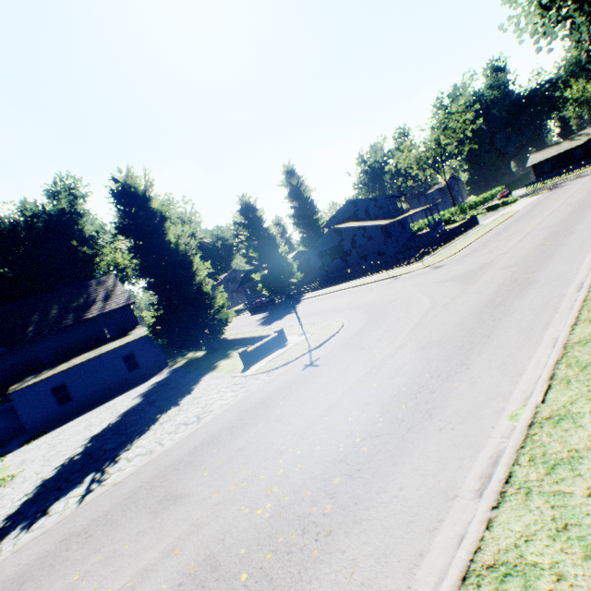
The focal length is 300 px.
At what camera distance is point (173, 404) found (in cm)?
1440

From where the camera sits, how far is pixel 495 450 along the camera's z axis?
4.72 m

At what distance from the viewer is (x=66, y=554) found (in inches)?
256

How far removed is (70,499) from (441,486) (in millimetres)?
10587

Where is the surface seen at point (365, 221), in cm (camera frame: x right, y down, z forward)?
(1034, -1102, 4381)

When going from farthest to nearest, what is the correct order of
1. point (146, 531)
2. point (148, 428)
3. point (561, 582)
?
point (148, 428)
point (146, 531)
point (561, 582)

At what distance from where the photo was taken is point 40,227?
121ft

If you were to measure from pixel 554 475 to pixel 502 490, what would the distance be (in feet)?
2.22

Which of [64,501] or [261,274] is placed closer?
[64,501]

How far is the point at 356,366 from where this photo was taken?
32.8 ft

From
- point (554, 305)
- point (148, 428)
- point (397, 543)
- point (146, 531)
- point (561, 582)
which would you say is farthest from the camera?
point (148, 428)

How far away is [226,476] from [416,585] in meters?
4.69

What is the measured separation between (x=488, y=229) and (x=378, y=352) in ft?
80.0

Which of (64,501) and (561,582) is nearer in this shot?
(561,582)

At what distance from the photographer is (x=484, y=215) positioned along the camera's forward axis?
4409 centimetres

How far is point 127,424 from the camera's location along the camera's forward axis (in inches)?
564

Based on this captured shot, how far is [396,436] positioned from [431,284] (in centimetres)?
1248

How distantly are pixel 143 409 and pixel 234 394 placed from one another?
23.1 ft

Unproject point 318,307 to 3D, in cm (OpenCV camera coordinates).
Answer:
(191, 98, 2500)

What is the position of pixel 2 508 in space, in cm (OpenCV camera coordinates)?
(-1047, 760, 1055)

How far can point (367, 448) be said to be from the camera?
19.4 ft

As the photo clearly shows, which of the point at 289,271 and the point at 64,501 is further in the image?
the point at 289,271

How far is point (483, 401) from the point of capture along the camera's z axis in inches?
233
